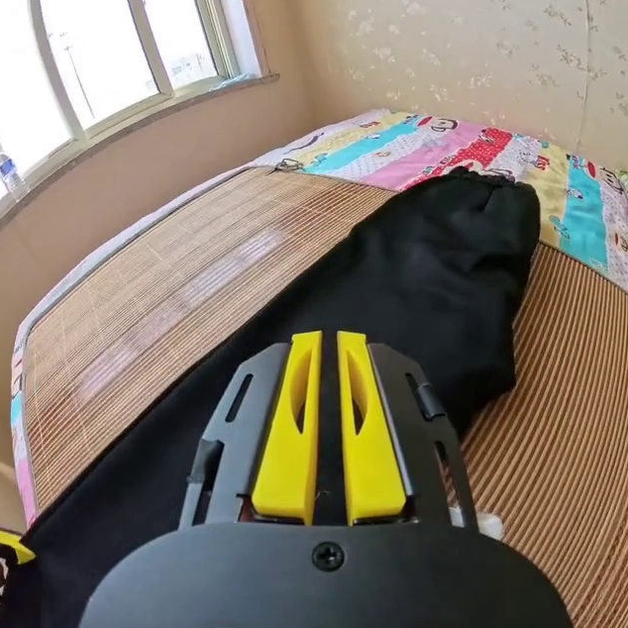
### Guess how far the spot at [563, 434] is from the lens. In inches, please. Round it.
Approximately 8 in.

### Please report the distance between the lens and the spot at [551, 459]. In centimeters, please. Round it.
Approximately 18 cm.

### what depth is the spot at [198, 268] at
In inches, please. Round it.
Approximately 19 in.

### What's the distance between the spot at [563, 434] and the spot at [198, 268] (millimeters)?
Approximately 589 mm.

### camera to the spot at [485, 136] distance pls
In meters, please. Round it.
Approximately 0.83 m.

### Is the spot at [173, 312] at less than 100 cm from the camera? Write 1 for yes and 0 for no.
1

